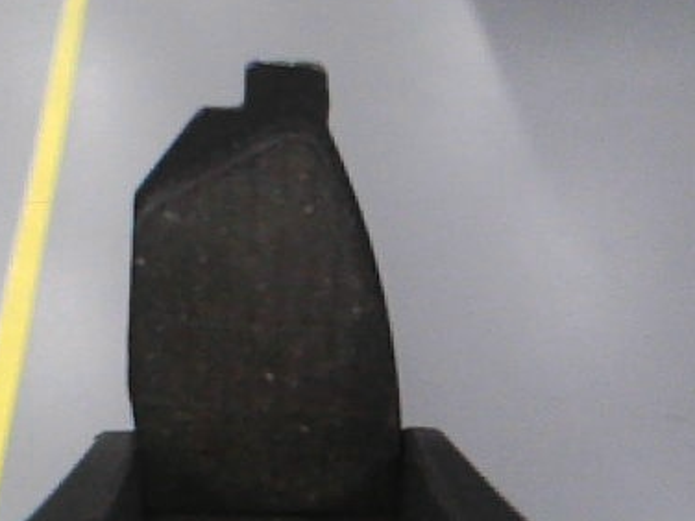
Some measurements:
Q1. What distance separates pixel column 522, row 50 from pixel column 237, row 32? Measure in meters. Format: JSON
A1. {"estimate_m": 0.68}

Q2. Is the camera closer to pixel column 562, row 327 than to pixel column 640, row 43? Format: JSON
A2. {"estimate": true}

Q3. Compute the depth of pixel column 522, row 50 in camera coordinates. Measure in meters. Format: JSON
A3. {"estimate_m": 2.12}

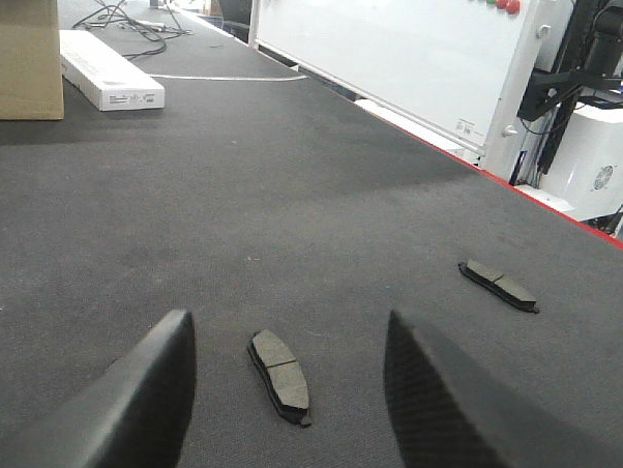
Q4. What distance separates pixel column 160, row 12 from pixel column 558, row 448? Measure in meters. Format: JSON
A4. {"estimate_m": 2.54}

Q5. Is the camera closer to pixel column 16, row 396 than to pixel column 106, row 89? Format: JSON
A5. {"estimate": true}

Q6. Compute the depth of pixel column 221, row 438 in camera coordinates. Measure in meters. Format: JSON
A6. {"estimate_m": 0.42}

